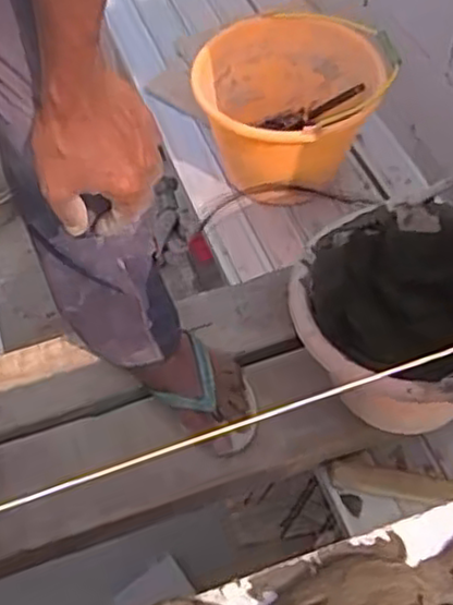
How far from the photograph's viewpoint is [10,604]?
7.380 feet

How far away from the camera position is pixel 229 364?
0.984 m

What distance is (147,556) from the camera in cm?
250.0

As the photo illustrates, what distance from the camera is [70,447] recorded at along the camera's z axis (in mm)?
945

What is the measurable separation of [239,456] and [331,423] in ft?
0.449

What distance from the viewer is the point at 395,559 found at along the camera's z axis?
1.329 ft

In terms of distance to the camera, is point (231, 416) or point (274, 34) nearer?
point (231, 416)

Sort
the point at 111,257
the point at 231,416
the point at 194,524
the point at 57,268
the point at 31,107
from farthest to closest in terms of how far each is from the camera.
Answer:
the point at 194,524 → the point at 231,416 → the point at 57,268 → the point at 111,257 → the point at 31,107

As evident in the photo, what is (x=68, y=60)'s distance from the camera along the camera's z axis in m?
0.504

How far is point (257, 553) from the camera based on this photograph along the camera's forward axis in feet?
8.369

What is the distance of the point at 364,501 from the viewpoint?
3.219 ft

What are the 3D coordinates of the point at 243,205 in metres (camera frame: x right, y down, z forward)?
(0.027, -0.167, 1.271)

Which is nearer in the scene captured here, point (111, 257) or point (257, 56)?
point (111, 257)

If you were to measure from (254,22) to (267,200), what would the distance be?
0.306m

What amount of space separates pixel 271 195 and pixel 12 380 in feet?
1.690

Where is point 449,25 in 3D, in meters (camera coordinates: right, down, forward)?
(0.413, -0.516, 1.382)

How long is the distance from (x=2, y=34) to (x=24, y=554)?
2.009 ft

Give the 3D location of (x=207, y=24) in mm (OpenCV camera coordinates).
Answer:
(-42, -589, 1546)

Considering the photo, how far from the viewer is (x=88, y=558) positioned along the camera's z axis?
2443mm

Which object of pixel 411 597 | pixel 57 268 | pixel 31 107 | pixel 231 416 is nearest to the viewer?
pixel 411 597

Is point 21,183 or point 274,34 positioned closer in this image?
point 21,183

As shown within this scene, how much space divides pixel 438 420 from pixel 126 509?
1.288 feet

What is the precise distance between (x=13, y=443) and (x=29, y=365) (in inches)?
4.77
